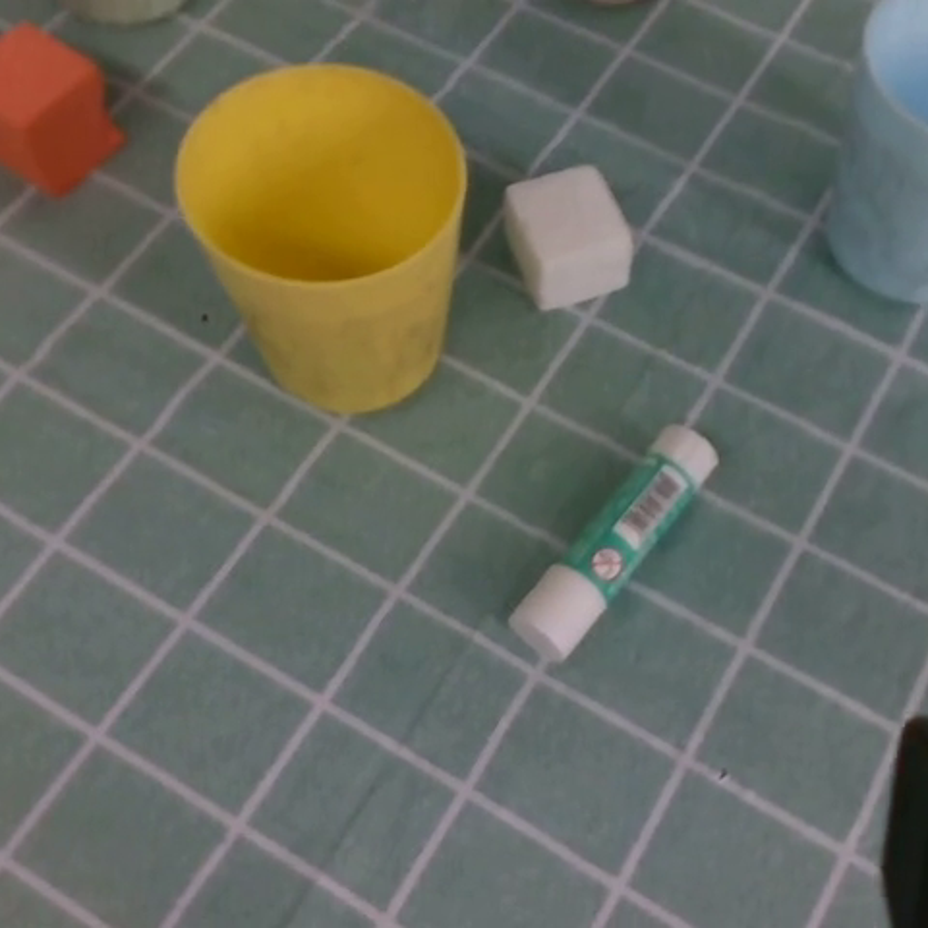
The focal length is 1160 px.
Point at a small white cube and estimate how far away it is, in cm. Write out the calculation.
Pixel: (571, 242)
Opposite edges: (549, 174), (590, 299)
Size in pixels = sqrt((590 - 549)^2 + (299 - 174)^2) = 132 px
Real size ≈ 4.8 cm
Depth = focal length * real size / size in pixels = 1160 * 4.8 / 132 = 42.2 cm
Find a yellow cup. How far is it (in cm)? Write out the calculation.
Pixel: (321, 173)
Opposite edges: (263, 75), (431, 373)
Size in pixels = sqrt((431 - 263)^2 + (373 - 75)^2) = 342 px
Real size ≈ 11.0 cm
Depth = focal length * real size / size in pixels = 1160 * 11.0 / 342 = 37.3 cm
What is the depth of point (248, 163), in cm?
37.3
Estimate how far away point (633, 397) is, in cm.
42.6
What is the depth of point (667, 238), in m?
0.459
